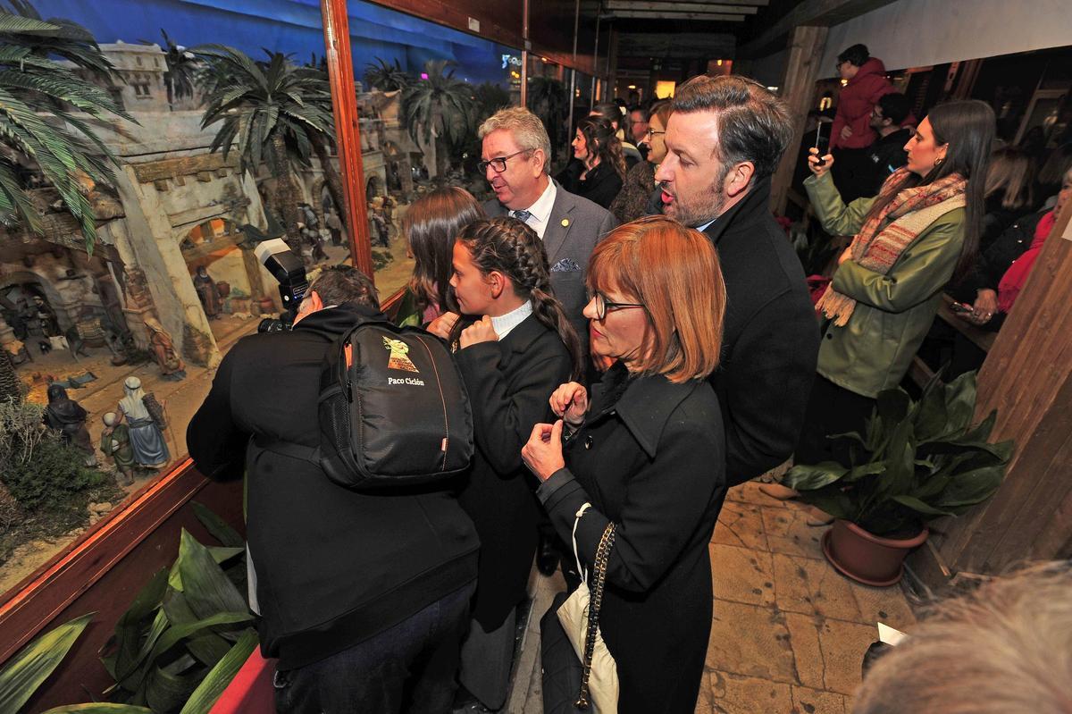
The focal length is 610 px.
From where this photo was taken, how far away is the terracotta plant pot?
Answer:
The terracotta plant pot sits about 2.13 meters away.
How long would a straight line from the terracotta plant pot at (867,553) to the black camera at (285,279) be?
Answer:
Close to 2.07 meters.
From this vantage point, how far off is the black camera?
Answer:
1.48 meters or so.
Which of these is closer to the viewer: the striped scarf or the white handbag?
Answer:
Closer: the white handbag
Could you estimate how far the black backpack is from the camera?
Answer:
Approximately 1.10 meters.
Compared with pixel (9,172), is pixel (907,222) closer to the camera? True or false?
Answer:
False
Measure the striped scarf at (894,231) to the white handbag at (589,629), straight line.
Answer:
Looks like 1.63 meters.
